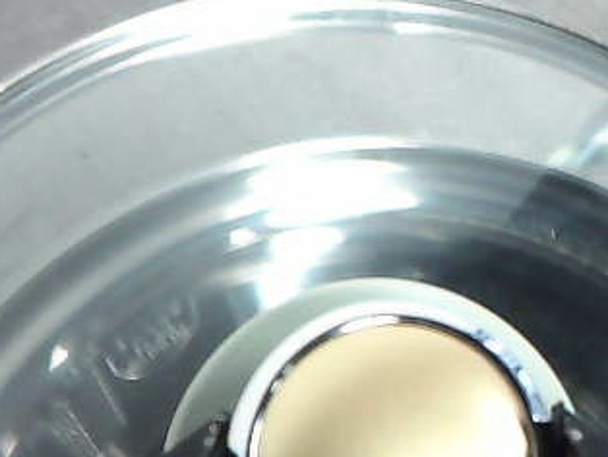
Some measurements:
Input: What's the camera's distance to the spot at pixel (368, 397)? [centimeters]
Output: The camera is 11.3 centimeters from the spot at pixel (368, 397).
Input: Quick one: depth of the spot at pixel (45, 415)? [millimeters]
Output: About 164 millimeters from the camera.
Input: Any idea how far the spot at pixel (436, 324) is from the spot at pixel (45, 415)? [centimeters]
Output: Roughly 8.2 centimeters.
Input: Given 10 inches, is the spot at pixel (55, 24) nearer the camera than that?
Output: nope
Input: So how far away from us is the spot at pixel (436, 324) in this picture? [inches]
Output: It's roughly 4.6 inches from the lens.
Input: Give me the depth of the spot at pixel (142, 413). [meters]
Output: Its depth is about 0.162 meters.
